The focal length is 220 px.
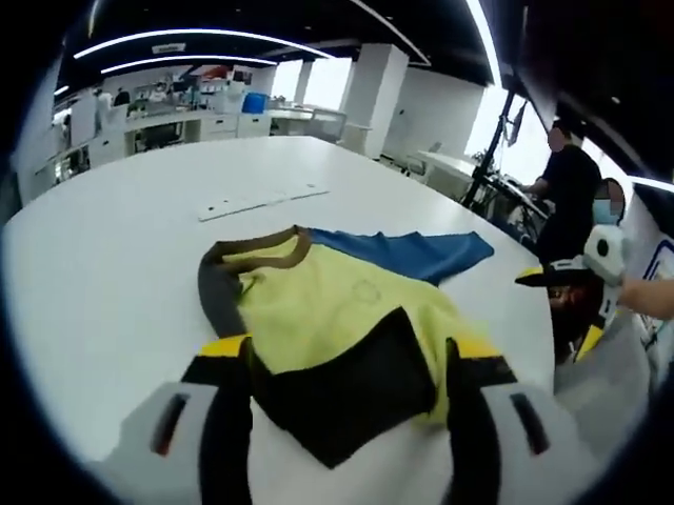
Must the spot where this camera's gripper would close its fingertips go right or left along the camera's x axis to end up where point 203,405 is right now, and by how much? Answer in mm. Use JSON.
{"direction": "left", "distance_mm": 44}

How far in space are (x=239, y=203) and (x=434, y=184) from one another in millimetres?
2381

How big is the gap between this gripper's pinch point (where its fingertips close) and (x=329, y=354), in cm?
6.4

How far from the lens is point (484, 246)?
469mm

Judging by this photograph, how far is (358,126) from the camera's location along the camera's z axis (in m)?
3.306

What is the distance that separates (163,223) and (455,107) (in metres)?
5.353

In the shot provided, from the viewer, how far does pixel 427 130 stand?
4.321 metres

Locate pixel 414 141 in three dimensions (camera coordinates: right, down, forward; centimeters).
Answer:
(155.9, -243.8, 457.0)

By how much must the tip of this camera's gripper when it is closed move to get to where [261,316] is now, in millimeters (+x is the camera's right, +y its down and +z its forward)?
(-78, 15, 66)

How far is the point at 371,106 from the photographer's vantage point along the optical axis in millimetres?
3707

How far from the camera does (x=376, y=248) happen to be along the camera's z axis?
0.345m

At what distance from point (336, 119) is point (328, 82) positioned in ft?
12.065

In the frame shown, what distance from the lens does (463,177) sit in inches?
71.40

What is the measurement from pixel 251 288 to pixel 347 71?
241.78 inches

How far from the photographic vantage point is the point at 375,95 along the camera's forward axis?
355.6 centimetres

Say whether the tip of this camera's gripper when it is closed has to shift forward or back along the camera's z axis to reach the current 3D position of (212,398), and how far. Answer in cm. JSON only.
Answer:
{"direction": "back", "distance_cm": 7.2}

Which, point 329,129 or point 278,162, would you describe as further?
point 329,129

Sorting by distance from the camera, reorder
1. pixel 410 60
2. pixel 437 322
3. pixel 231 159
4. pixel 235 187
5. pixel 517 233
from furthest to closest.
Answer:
pixel 410 60, pixel 517 233, pixel 231 159, pixel 235 187, pixel 437 322

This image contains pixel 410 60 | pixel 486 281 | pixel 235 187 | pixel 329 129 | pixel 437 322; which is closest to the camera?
pixel 437 322

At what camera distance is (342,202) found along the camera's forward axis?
1.513ft

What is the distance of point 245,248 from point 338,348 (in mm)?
162

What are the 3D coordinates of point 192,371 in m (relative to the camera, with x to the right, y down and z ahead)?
(-0.064, 0.052, 0.064)

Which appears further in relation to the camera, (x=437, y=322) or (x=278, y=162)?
(x=278, y=162)

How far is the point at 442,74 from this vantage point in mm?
3559

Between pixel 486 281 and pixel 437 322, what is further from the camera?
pixel 486 281

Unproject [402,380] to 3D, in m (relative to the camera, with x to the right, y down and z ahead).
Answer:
(0.042, 0.100, 0.140)

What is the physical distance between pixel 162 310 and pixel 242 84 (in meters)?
2.534
